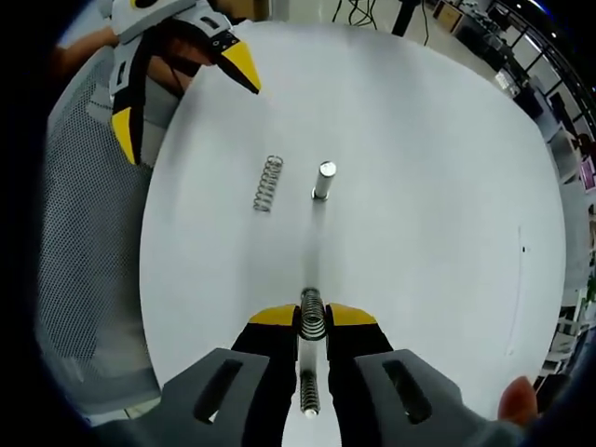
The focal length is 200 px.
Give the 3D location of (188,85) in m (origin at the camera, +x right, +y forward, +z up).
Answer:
(-0.182, 0.211, 0.210)

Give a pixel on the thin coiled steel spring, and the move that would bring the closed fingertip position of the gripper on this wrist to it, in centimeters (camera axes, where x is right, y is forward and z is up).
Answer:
(314,321), offset (0.1, -2.4, 0.5)

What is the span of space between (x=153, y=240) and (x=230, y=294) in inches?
4.20

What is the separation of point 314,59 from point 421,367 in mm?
345

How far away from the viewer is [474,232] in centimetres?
18.0

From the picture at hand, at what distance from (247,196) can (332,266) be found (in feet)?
0.329

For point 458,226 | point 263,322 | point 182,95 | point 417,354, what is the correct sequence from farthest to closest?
point 182,95 → point 458,226 → point 417,354 → point 263,322

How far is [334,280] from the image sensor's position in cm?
16.5

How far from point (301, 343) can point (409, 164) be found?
0.698 feet

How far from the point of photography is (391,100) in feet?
0.696

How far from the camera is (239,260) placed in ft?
0.544

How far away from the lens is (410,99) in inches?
8.49

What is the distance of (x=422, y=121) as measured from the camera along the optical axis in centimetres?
20.8

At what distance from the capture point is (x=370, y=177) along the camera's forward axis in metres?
0.186

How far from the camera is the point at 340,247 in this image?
0.171 m

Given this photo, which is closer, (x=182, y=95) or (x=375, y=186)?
(x=375, y=186)

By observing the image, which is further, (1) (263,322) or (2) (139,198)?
(2) (139,198)

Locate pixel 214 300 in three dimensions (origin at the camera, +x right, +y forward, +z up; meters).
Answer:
(-0.084, 0.157, -0.073)
